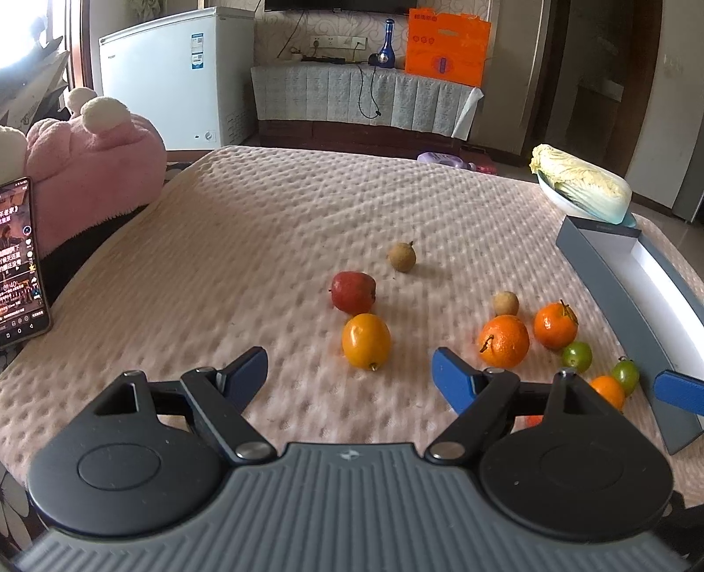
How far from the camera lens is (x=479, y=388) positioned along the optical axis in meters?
0.098

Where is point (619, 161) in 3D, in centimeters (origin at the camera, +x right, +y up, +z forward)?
(217.3, 92.8, 187.0)

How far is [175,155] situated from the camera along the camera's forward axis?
521 millimetres

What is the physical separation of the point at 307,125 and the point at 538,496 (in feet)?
6.196

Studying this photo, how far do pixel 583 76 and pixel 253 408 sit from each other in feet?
12.804

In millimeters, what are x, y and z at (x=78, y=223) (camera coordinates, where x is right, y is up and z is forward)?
(-279, 54, 247)

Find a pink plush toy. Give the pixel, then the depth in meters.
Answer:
[87, 176], 0.251 meters

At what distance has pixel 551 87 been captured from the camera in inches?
97.94

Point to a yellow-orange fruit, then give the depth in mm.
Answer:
(365, 341), 206 mm

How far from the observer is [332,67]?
1.453 metres

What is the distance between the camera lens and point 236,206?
368 mm

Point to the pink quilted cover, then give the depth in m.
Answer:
[264, 247], 0.313 m

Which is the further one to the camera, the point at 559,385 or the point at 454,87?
the point at 454,87

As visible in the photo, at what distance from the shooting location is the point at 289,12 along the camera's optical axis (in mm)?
1547

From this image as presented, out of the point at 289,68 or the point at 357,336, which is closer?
the point at 357,336

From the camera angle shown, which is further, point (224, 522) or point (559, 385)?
point (559, 385)

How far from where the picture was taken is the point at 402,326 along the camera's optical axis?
0.251m

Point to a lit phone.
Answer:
(17,259)

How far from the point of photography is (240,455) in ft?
0.188

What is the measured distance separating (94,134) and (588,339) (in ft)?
1.817

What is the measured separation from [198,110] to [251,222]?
4.998 feet

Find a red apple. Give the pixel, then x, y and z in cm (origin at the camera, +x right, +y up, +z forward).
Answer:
(353, 291), at (0.2, -1.2, 24.1)
